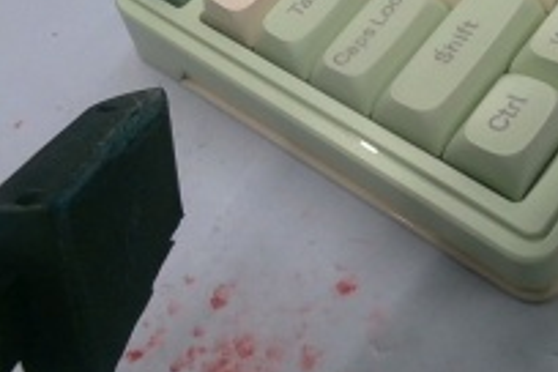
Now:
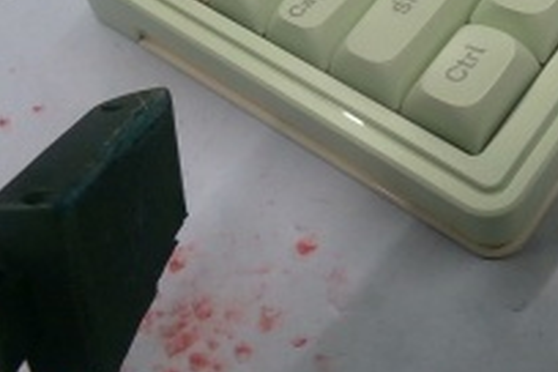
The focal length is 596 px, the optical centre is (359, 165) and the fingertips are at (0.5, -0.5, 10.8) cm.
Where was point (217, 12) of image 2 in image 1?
[261, 57]
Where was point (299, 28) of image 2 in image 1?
[343, 76]
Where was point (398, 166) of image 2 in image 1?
[440, 211]
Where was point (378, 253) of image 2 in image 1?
[419, 295]
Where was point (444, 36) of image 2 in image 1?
[485, 86]
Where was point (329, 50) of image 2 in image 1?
[373, 97]
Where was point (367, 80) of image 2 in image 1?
[411, 127]
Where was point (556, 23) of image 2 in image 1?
out of view
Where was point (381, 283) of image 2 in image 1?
[421, 324]
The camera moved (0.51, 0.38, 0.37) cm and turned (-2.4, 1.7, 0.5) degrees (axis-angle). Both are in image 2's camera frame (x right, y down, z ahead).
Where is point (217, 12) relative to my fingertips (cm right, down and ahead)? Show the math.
Match in image 1: (261, 57)
Lens distortion: small
Without the rotation = (261, 57) rotated by (2.4, -1.7, -0.5) degrees = (241, 31)
Disparity in x = 241 − 217 = 24 px
Pixels from centre = 241 − 359 = -118 px
Depth = (focal length × move right − pixels from centre × move ahead) / disparity = (596 × 0.51 − (-118) × 0.37) / 24 = (303.96 − (-43.66)) / 24 = 347.62 / 24 = 14.5 cm
Right of the camera = (x − centre x) × depth / focal length = (217 − 359) × 14.5 / 596 = -3.5 cm
Down from the camera = (y − centre y) × depth / focal length = (12 − 165) × 14.5 / 596 = -3.7 cm
From the fingertips = (right, down, depth) − fingertips = (-3.5, -3.7, 14.5) − (0.5, -0.5, 10.8) = (-4.0, -3.2, 3.7) cm
Between the fingers? no
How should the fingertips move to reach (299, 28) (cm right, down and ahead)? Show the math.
Match in image 1: (343, 76)
Lens distortion: small
Without the rotation = (343, 76) rotated by (2.4, -1.7, -0.5) degrees = (324, 50)
Disparity in x = 324 − 299 = 25 px
Pixels from centre = 324 − 359 = -35 px
Depth = (focal length × move right − pixels from centre × move ahead) / disparity = (596 × 0.51 − (-35) × 0.37) / 25 = (303.96 − (-12.95)) / 25 = 316.91 / 25 = 12.7 cm
Right of the camera = (x − centre x) × depth / focal length = (299 − 359) × 12.7 / 596 = -1.3 cm
Down from the camera = (y − centre y) × depth / focal length = (28 − 165) × 12.7 / 596 = -2.9 cm
From the fingertips = (right, down, depth) − fingertips = (-1.3, -2.9, 12.7) − (0.5, -0.5, 10.8) = (-1.8, -2.4, 1.9) cm
Between the fingers? no
